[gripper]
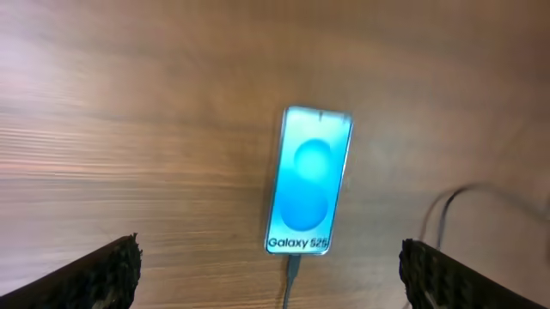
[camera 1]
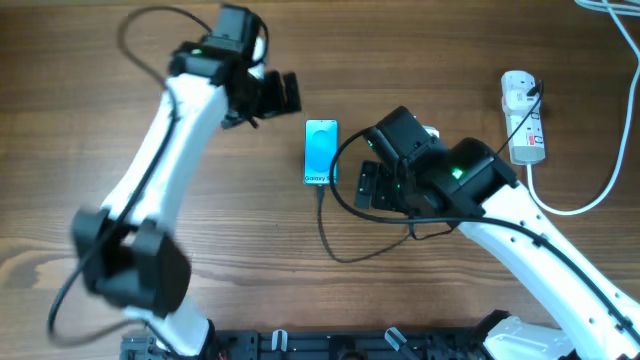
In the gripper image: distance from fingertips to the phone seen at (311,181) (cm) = 19
